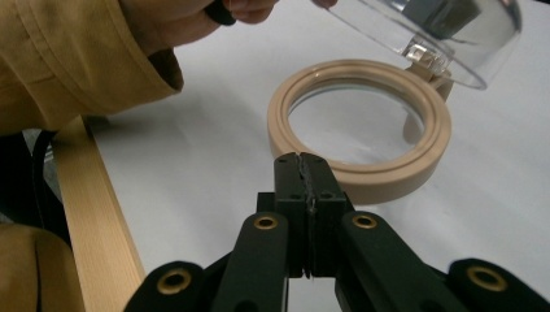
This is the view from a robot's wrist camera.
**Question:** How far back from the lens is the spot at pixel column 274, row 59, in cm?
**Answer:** 31.2

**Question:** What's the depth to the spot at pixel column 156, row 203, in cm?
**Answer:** 21.1

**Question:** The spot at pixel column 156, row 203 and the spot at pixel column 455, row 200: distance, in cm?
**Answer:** 21.4

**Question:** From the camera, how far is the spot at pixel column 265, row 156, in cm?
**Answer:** 23.0

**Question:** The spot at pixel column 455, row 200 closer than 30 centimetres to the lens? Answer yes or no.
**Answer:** Yes.

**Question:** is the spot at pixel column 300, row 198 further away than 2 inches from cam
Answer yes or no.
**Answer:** Yes.

